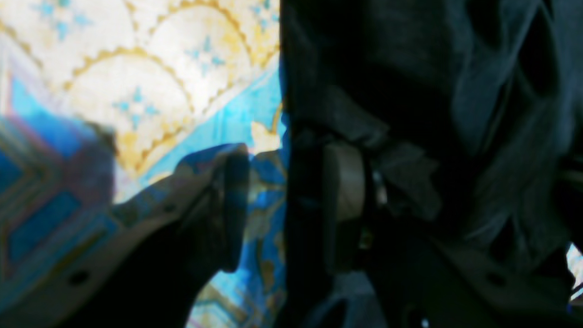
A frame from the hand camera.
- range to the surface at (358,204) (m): 0.086
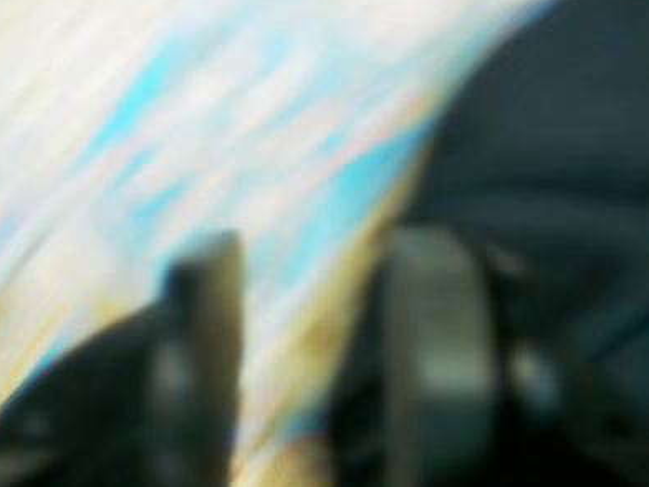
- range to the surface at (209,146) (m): 0.271
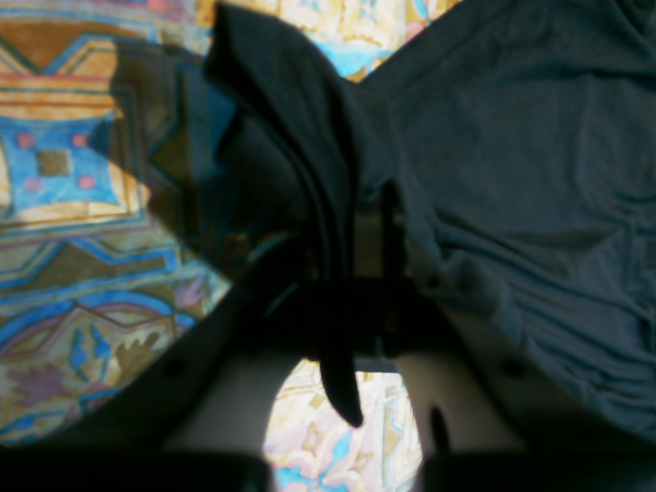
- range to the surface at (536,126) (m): 0.213
